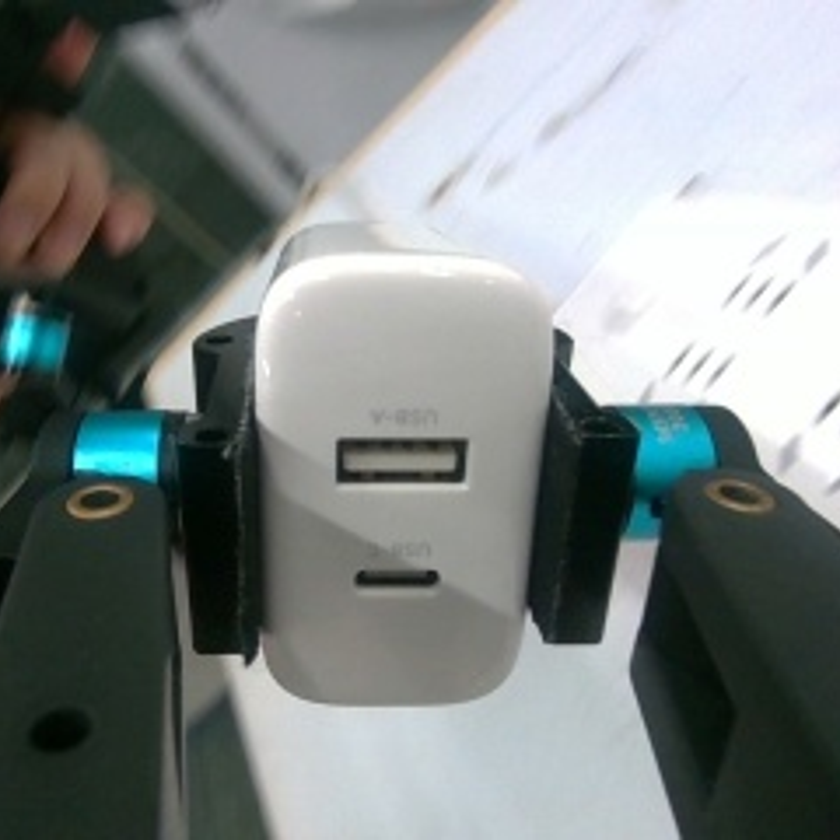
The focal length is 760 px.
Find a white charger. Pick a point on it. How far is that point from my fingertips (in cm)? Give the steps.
Where the fingertips would meet: at (374, 463), depth: about 11.2 cm
White charger: at (404, 327), depth: about 8.5 cm
Ahead = object depth - fingertip depth = 8.5 - 11.2 = -2.7 cm
Right of the fingertips: about 0.1 cm
Down from the fingertips: about -1.7 cm
Distance = sqrt(ahead^2 + right^2 + down^2) = sqrt((-2.7)^2 + 0.1^2 + (-1.7)^2) = 3.2 cm
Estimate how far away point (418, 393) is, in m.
0.087
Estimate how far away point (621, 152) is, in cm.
33.6
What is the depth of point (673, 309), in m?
0.215
